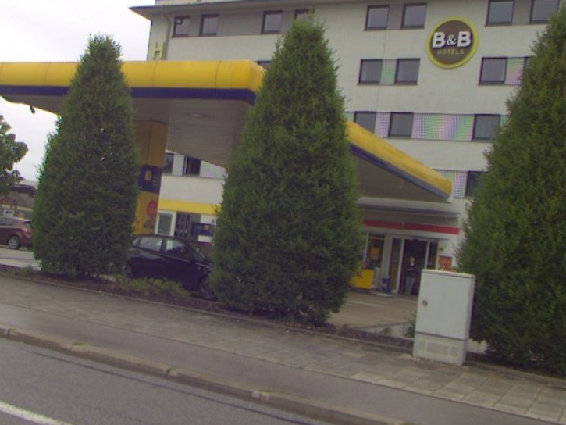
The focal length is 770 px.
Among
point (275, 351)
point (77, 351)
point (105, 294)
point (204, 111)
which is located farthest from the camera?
point (204, 111)

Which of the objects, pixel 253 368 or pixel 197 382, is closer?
pixel 197 382

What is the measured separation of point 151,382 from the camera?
8.57 metres

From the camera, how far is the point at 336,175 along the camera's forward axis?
1486 cm

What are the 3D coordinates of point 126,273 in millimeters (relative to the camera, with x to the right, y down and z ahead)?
(-3636, 1344, 17477)

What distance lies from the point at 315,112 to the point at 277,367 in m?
6.05

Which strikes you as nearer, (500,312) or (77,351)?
(77,351)

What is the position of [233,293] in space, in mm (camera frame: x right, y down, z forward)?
(-971, 1506, 14907)

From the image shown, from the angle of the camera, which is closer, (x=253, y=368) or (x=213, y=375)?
(x=213, y=375)

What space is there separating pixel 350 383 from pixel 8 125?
3505 cm

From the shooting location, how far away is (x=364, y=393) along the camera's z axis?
948 cm

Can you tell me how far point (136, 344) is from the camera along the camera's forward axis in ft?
34.3

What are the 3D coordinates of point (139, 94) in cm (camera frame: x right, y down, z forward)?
(-369, -291, 1951)

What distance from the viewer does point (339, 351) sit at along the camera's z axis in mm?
12272

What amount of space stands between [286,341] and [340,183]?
3.58 metres

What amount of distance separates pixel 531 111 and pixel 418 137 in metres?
27.9

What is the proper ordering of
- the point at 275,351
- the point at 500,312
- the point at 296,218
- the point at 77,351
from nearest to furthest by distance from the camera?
the point at 77,351, the point at 275,351, the point at 500,312, the point at 296,218

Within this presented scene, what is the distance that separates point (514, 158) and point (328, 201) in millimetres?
3203

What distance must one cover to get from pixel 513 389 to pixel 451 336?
1.54 m

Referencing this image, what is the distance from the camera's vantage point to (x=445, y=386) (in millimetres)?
10583

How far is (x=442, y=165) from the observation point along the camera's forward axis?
40463 mm

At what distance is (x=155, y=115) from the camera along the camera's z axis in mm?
22258

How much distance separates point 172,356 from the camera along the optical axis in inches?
394
